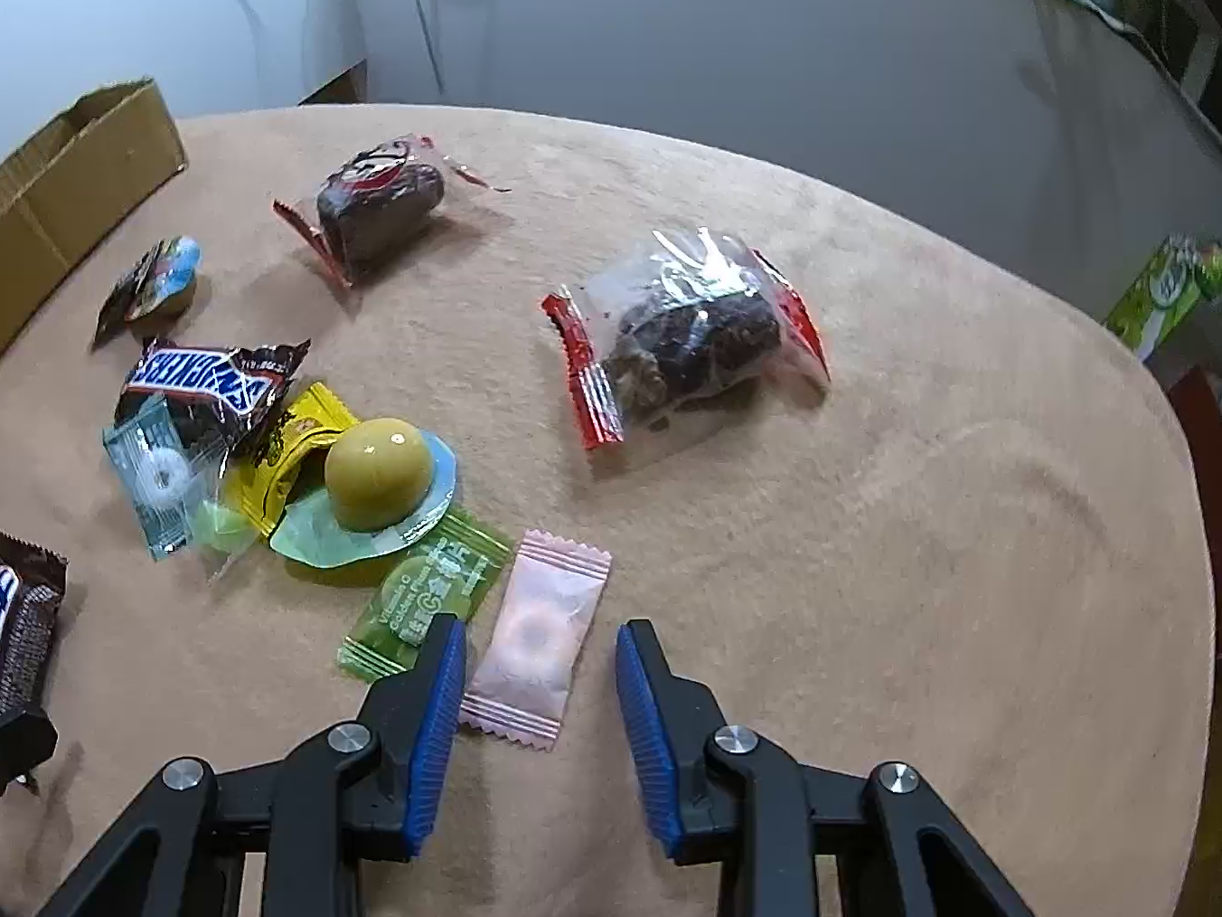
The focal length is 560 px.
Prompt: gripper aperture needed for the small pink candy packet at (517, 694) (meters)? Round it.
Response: roughly 0.02 meters

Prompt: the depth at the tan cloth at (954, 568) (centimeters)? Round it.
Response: roughly 13 centimeters

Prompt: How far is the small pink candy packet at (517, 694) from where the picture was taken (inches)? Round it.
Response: roughly 5 inches

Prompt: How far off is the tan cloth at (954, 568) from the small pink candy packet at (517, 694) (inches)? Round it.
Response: roughly 5 inches

